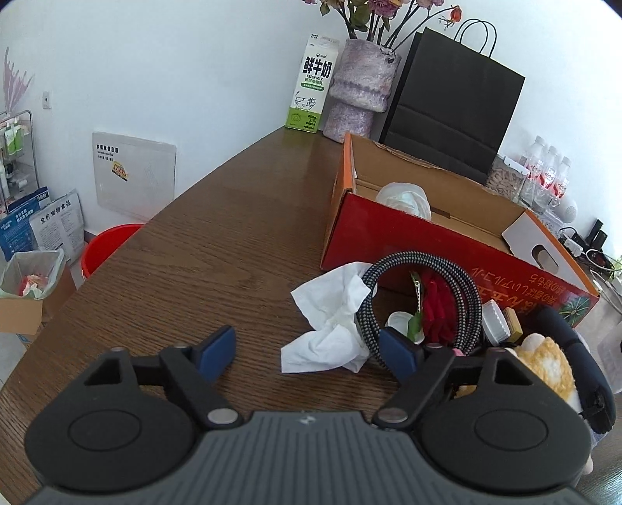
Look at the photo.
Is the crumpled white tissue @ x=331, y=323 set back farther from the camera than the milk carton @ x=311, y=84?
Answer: No
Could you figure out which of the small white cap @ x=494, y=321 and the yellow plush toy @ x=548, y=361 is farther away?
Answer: The small white cap
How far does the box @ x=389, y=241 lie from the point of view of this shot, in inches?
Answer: 8.0 in
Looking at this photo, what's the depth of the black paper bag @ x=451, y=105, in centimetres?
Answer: 49.7 cm
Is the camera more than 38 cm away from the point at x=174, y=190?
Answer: Yes
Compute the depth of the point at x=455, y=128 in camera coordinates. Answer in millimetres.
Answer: 521 mm
